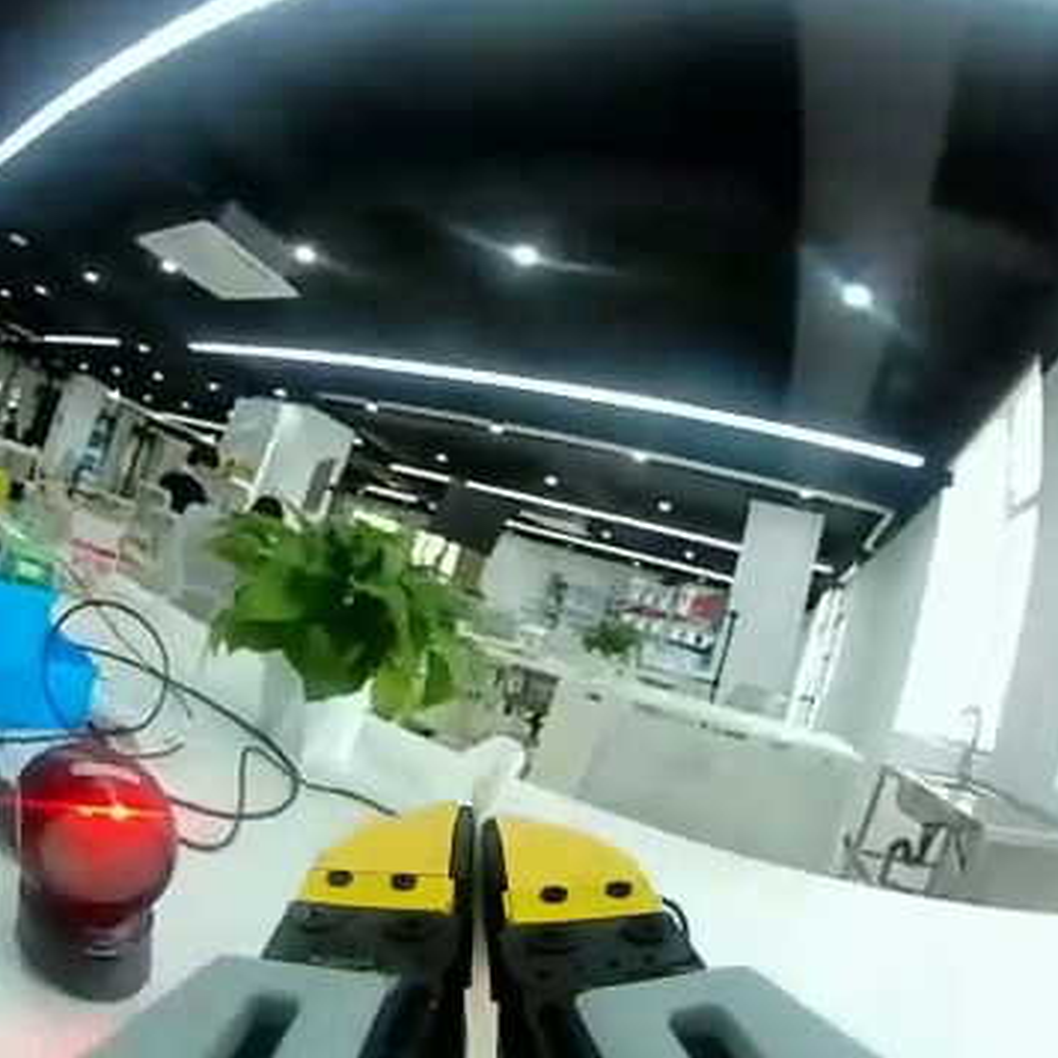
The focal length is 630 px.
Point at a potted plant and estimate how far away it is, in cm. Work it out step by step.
Position in the image: (340, 628)
Endpoints: (277, 520), (399, 713)
Size in pixels = √((399 - 277)² + (713 - 520)²) = 228 px
Actual size ≈ 26.3 cm
Distance = focal length · actual size / size in pixels = 630 · 26.3 / 228 = 72.7 cm
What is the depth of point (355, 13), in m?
1.843
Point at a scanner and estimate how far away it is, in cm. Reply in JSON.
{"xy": [93, 860], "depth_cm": 21.3}
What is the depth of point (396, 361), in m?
4.488
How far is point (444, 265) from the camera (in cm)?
345.1
